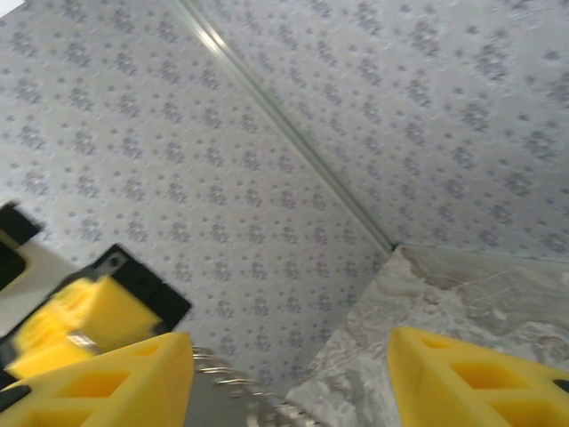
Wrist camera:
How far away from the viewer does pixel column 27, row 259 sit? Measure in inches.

7.6

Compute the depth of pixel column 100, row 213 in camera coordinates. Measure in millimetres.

698

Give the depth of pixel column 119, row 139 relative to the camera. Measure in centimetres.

71.3

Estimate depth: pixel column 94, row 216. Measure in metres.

0.694

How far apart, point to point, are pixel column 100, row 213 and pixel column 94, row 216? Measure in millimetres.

12

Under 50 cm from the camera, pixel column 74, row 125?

No

